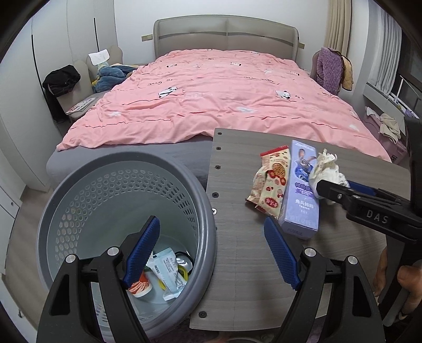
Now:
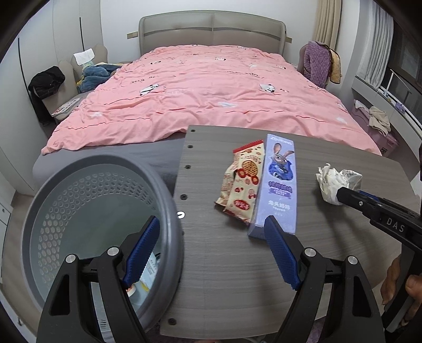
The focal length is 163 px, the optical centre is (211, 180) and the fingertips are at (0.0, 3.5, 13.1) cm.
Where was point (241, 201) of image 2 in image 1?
[271, 199]
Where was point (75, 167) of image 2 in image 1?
[98, 164]
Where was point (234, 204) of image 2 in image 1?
[265, 201]
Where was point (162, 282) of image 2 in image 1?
[199, 274]
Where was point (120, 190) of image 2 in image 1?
[146, 187]
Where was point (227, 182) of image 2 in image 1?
[258, 182]
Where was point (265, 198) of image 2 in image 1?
[293, 197]
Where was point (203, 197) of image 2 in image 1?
[233, 195]
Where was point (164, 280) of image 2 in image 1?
[202, 272]
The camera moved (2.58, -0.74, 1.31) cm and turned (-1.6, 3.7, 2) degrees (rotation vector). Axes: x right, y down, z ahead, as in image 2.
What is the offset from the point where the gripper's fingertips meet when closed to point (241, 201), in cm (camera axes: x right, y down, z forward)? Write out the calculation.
Match in image 1: (271, 199)
Lens distortion: too large to triangulate
Depth by eye: about 17.0 cm
Right of the camera = (x - centre x) * depth / focal length = (241 - 211) * 17.0 / 163 = 3.1 cm
Down from the camera = (y - centre y) * depth / focal length = (201 - 180) * 17.0 / 163 = 2.2 cm
From the fingertips = (right, down, depth) - fingertips = (3.1, 2.2, 17.0) - (0.0, 3.5, 13.1) = (3.1, -1.3, 3.9) cm
Would closing now pinch that exact spot? no
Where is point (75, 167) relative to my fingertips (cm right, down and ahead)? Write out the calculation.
Match in image 1: (98, 164)
Lens distortion: too large to triangulate
Depth by eye: about 19.8 cm
Right of the camera: about -22.5 cm
Down from the camera: about -2.0 cm
From the fingertips = (right, down, depth) - fingertips = (-22.5, -2.0, 19.8) - (0.0, 3.5, 13.1) = (-22.5, -5.5, 6.7) cm
Would closing now pinch that exact spot? no
